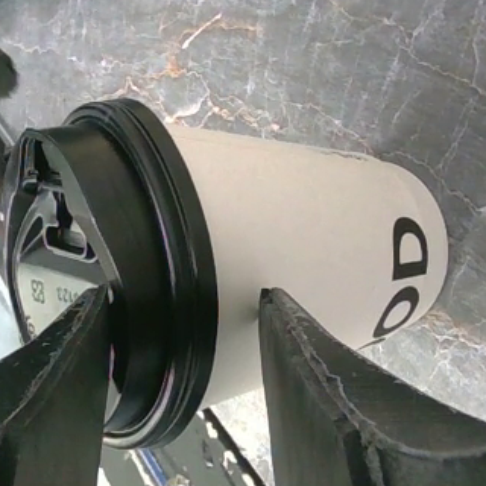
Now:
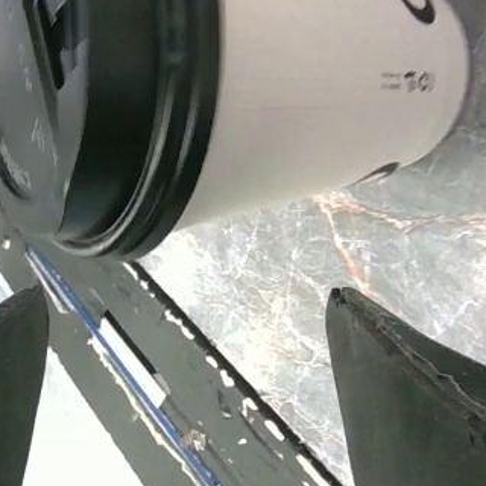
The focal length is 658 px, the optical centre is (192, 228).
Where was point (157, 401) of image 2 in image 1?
hidden
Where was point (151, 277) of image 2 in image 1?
hidden
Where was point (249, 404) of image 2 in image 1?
[230, 457]
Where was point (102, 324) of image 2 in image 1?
hidden
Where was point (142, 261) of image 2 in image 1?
hidden
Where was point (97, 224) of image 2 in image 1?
moved
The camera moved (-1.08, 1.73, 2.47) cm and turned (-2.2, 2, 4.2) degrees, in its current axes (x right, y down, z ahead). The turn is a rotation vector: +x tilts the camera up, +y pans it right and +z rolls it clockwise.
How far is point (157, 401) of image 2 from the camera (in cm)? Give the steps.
Match in image 1: hidden, so can't triangulate
Depth by eye ≈ 35.7 cm
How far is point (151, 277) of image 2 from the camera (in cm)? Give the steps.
Match in image 1: hidden, so can't triangulate
Depth by eye ≈ 34.5 cm
